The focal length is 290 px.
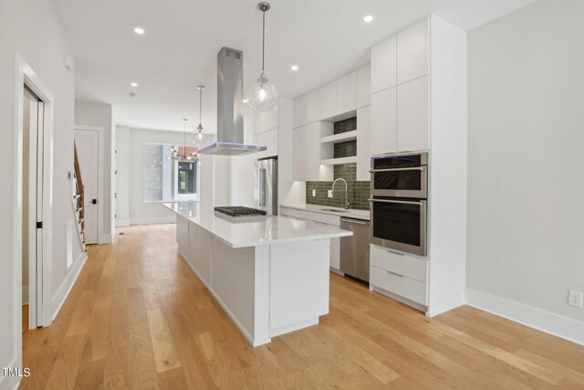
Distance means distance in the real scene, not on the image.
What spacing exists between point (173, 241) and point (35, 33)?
182 inches

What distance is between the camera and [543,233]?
8.20 ft

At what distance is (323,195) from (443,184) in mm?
2514

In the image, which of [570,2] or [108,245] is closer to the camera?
[570,2]

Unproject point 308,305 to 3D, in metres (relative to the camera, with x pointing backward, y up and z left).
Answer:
(-2.49, -0.95, -0.14)

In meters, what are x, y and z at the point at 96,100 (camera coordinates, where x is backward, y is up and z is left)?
(-5.59, 1.81, 3.77)

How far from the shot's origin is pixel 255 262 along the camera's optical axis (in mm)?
2178

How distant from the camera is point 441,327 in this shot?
100 inches

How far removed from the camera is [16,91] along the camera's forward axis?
175 centimetres

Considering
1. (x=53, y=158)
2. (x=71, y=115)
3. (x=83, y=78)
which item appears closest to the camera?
(x=53, y=158)

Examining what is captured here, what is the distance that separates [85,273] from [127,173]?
16.1 feet

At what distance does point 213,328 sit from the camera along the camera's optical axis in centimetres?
248

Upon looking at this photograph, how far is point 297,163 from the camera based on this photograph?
16.9 ft

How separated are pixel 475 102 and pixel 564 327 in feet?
6.98

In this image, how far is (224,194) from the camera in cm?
898

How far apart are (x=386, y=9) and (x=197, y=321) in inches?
130

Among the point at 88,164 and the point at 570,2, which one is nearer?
the point at 570,2

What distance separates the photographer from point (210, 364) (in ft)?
6.48

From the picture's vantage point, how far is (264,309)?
2242 millimetres

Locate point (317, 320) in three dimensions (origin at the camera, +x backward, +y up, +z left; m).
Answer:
(-2.57, -1.11, -0.22)

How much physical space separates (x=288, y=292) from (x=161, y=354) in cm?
102

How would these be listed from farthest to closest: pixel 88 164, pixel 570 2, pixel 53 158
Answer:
pixel 88 164
pixel 53 158
pixel 570 2

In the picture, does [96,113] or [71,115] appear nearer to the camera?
[71,115]
